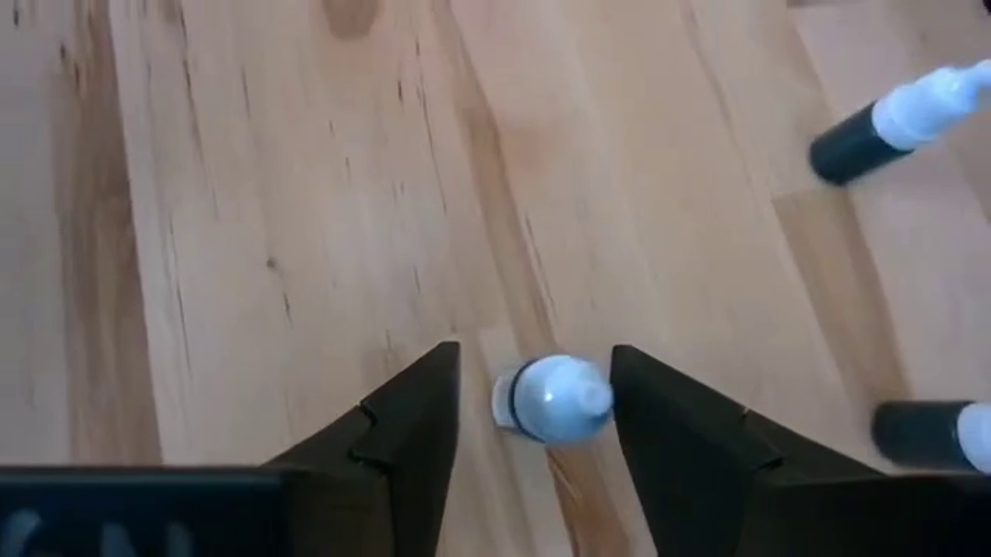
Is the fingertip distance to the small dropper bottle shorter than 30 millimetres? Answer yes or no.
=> Yes
